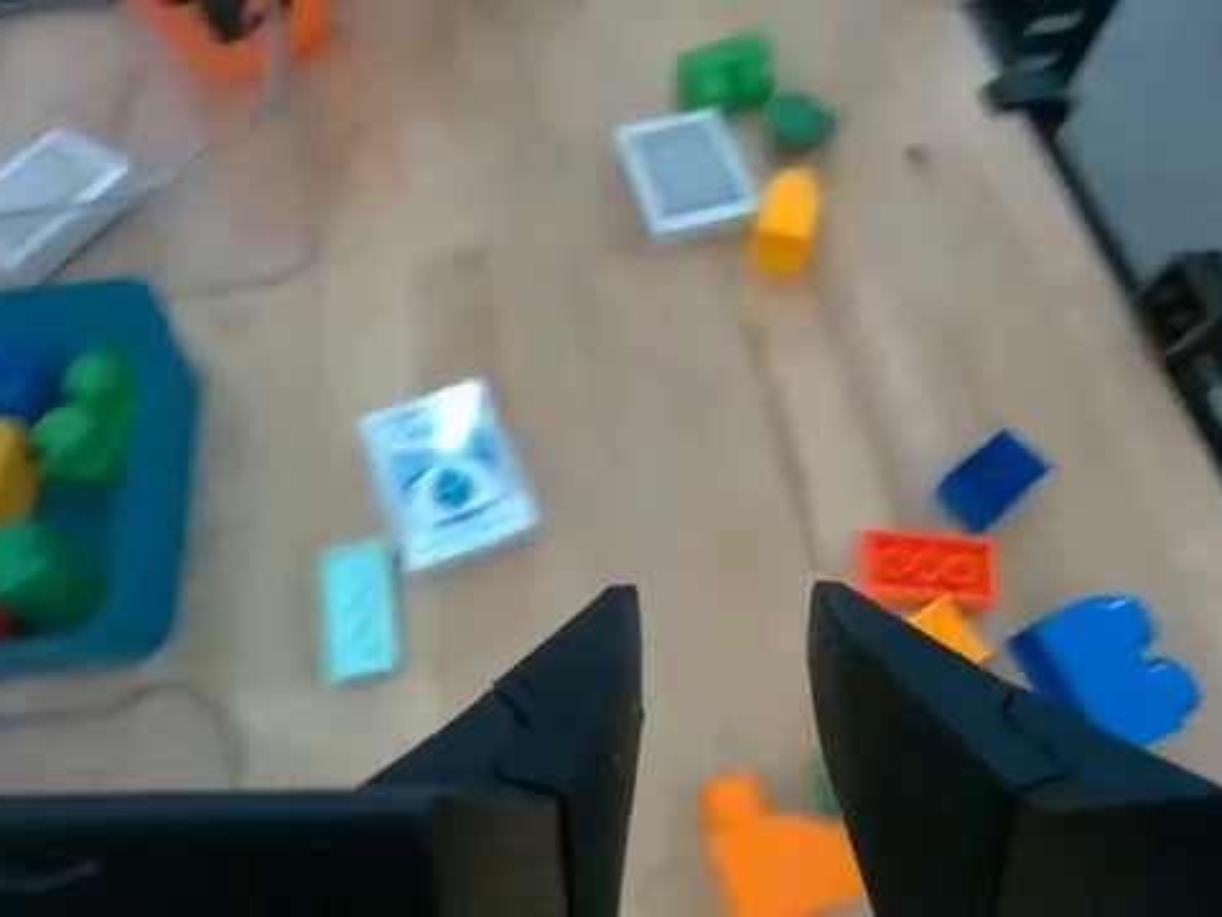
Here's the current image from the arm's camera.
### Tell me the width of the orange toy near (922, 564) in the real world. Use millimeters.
Approximately 32mm

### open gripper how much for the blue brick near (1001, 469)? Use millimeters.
Approximately 31mm

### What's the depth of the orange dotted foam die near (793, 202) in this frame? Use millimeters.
Approximately 480mm

